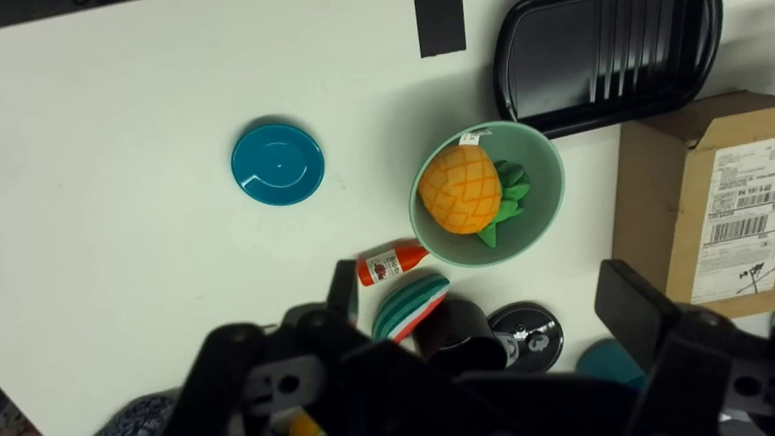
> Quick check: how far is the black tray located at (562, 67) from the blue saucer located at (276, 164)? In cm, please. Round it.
about 34 centimeters
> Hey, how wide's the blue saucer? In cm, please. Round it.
about 10 centimeters
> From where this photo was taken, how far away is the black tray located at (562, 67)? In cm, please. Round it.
about 49 centimeters
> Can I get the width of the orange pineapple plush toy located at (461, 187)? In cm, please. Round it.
about 9 centimeters
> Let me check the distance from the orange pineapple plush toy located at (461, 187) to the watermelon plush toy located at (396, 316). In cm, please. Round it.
about 21 centimeters
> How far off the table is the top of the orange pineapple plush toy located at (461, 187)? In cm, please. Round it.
about 10 centimeters
